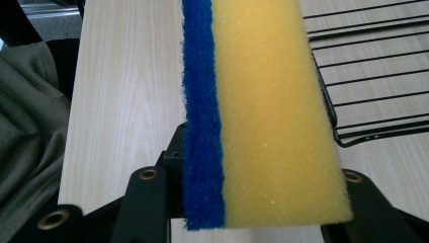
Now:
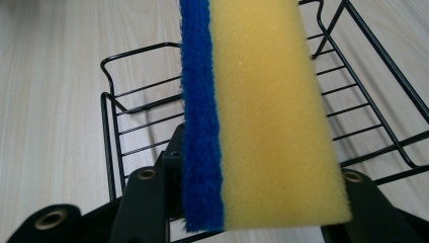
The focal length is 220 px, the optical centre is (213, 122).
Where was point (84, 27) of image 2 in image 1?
out of view
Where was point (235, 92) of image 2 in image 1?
moved
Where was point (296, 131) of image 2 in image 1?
moved
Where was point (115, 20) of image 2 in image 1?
out of view
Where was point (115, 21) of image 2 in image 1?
out of view
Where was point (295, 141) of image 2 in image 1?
moved
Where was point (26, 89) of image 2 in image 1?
[169, 11]
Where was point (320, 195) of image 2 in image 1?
on the gripper
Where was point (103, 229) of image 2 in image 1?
on the gripper
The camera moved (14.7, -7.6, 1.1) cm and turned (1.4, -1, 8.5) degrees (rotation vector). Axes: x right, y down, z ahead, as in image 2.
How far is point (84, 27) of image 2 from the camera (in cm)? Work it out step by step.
Same point in image 1: out of view, so can't triangulate
Depth by eye ~ 27.3 cm
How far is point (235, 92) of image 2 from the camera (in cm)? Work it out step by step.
Same point in image 1: it moved, so can't triangulate
Depth by eye ~ 6.5 cm
